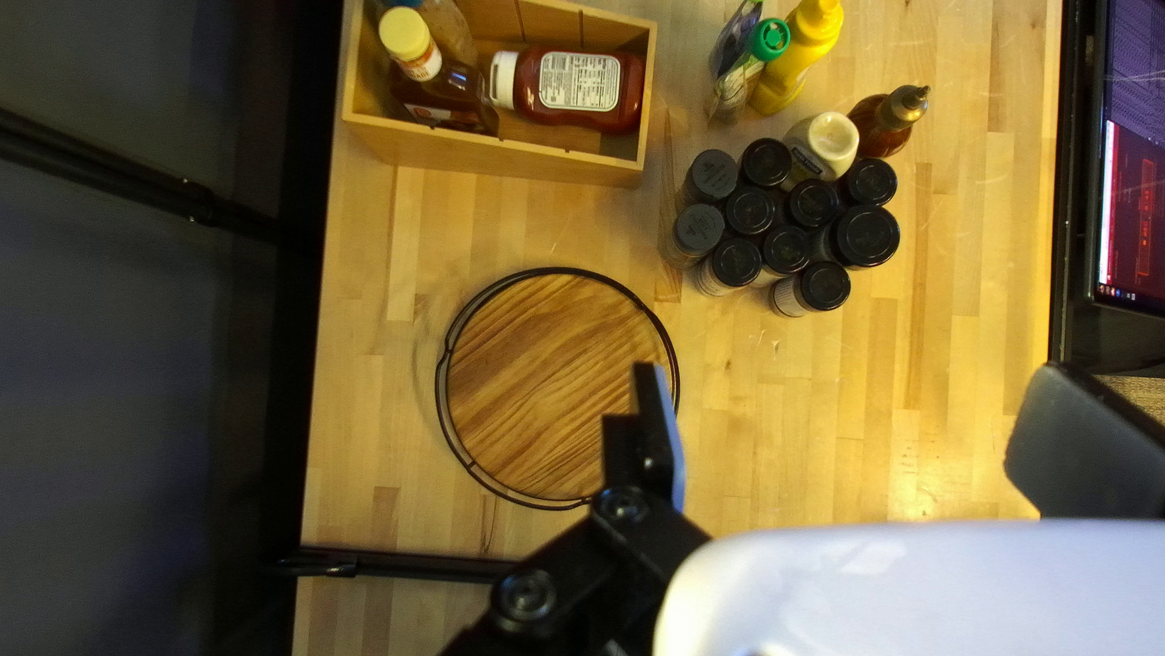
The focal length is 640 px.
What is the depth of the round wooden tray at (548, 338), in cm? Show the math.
True size ≈ 24.5 cm
Edge pixels: (467, 468), (629, 291)
Size in the image = √((629 - 467)² + (468 - 291)²) = 240 px
Depth = focal length · true size / size in the image = 640 · 24.5 / 240 = 65.3 cm
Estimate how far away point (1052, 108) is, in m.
0.668
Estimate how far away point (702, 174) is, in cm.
56.2
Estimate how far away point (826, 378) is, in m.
0.667
